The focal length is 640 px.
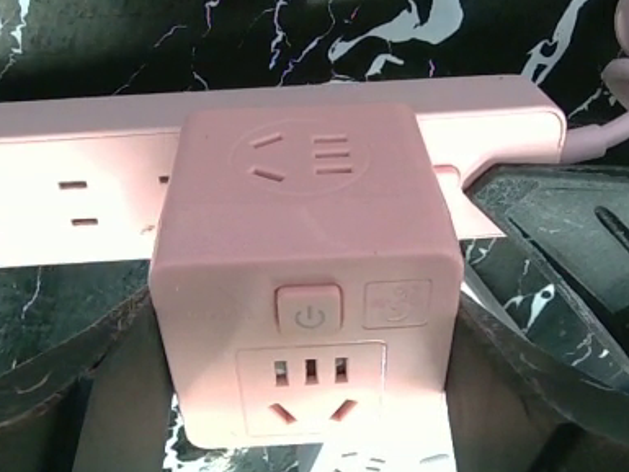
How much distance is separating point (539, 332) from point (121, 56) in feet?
0.808

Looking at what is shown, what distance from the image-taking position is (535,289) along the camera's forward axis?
31.1cm

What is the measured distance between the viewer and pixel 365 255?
115 millimetres

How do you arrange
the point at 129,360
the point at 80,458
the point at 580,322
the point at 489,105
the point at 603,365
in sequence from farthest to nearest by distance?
1. the point at 603,365
2. the point at 580,322
3. the point at 489,105
4. the point at 129,360
5. the point at 80,458

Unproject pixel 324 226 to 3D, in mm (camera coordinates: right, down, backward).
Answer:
(2, -2, -121)

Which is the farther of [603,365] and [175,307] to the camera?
[603,365]

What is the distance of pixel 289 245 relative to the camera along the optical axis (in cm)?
11.8

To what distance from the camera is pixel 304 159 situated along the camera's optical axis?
14.0 centimetres

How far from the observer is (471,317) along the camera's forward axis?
11.8 cm

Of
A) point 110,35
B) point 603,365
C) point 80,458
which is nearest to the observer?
point 80,458

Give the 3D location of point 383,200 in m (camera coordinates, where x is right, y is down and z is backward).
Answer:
(0.014, -0.007, -0.127)

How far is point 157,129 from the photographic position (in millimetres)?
172

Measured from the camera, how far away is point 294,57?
0.214m

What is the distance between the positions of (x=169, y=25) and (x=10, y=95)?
0.055 m

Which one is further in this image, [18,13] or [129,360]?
[18,13]

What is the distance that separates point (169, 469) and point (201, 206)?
49 mm

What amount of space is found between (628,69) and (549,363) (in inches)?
6.63

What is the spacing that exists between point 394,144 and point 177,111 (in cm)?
6.9

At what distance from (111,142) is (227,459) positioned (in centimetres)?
21.2

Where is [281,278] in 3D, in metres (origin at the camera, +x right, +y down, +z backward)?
(-0.006, 0.008, -0.117)

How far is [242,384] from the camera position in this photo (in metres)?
0.132

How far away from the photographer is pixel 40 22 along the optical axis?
18.9 centimetres

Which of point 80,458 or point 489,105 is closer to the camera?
point 80,458
